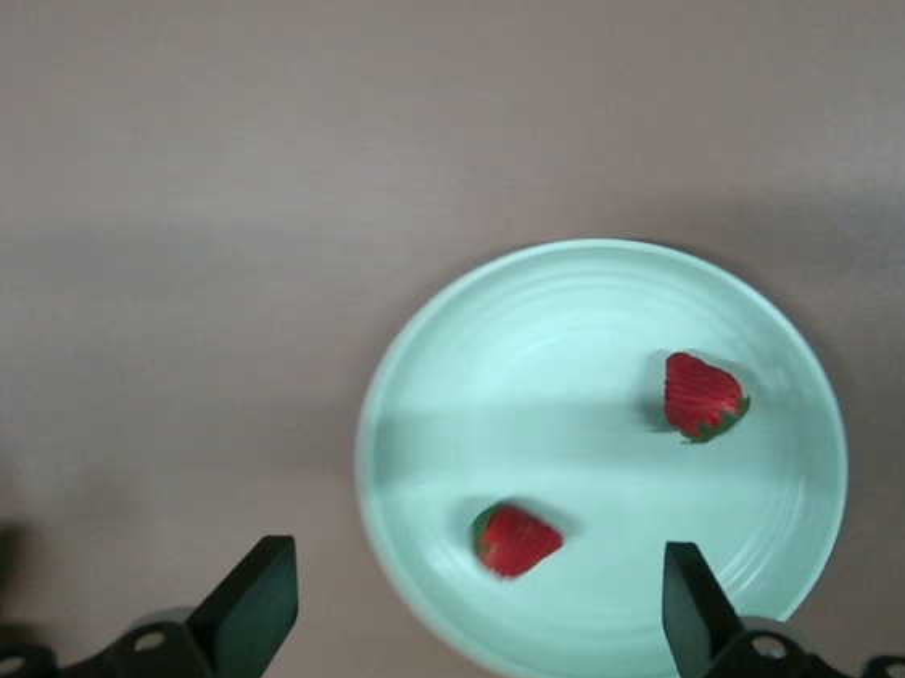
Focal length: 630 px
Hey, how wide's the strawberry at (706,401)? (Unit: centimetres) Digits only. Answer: 3
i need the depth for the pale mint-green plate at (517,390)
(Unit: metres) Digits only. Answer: 0.27
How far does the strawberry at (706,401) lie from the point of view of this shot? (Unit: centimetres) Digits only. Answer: 25
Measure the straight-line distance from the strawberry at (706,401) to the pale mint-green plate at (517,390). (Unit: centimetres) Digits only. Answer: 8
